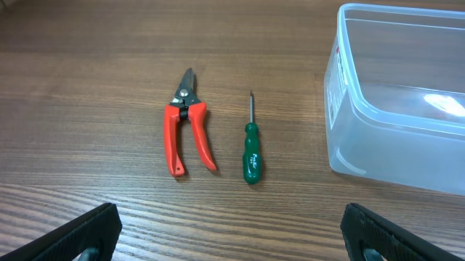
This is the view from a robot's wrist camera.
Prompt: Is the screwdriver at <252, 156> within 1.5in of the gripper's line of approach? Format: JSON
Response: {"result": false}

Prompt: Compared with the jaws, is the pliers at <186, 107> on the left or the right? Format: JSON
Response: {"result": "left"}

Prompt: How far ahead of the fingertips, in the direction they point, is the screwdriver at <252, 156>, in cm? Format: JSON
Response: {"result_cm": 12.8}

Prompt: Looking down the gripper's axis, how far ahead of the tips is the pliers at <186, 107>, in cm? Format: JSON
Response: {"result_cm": 20.0}

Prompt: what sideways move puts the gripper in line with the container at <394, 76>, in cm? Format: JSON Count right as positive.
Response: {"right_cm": 22.0}

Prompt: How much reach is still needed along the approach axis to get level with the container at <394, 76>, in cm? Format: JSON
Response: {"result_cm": 24.8}

